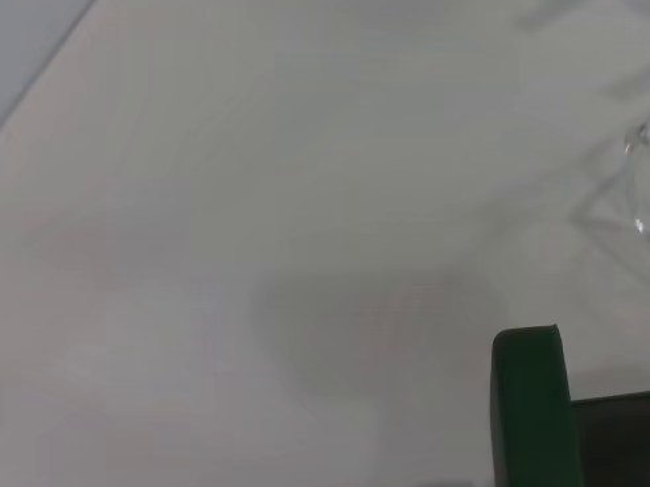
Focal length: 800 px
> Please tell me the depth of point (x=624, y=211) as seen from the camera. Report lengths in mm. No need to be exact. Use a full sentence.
Point (x=624, y=211) appears at a camera distance of 366 mm.
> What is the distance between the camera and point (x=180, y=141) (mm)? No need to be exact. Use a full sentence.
The scene depth at point (x=180, y=141) is 432 mm.
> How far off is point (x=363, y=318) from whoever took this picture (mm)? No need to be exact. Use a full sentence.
Judging by eye, point (x=363, y=318) is 355 mm from the camera.
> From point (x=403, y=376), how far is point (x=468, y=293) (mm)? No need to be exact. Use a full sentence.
Between point (x=403, y=376) and point (x=468, y=293), the distance is 49 mm.
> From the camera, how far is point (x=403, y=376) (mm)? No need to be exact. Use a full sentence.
Along the camera's viewing axis, point (x=403, y=376) is 337 mm out.
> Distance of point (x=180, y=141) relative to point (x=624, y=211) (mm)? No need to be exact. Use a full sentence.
The estimated distance from point (x=180, y=141) to point (x=624, y=211) is 227 mm.
